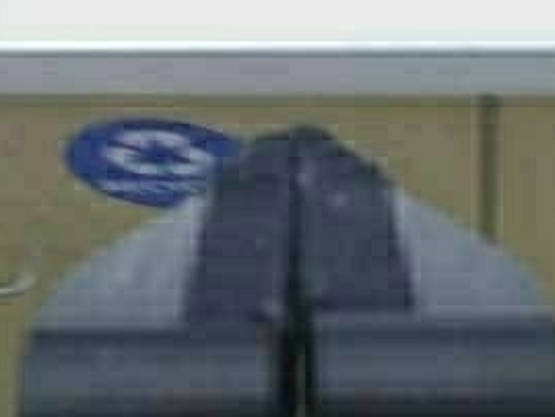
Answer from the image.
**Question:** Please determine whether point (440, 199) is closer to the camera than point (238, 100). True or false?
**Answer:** false

